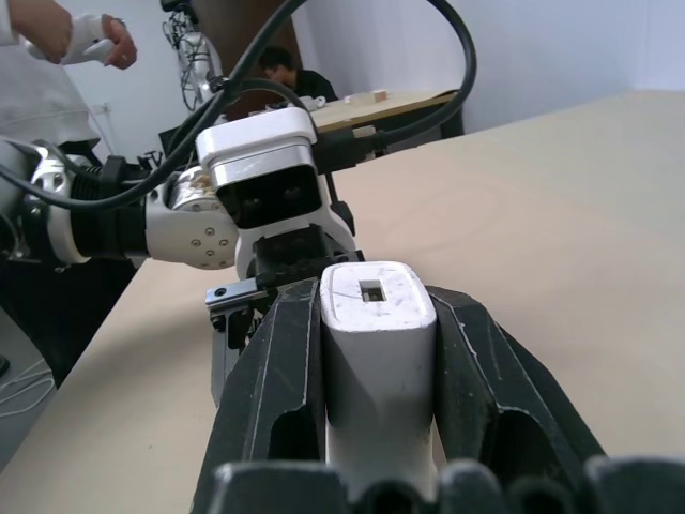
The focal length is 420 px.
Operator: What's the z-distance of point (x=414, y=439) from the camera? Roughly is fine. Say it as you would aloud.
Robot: Eight centimetres.
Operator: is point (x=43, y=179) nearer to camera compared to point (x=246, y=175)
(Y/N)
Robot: N.
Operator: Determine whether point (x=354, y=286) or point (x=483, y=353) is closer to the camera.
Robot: Point (x=483, y=353).
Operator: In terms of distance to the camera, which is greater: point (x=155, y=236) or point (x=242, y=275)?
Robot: Point (x=155, y=236).
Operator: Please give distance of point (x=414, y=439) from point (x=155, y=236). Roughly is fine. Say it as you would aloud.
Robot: Twenty-two centimetres.
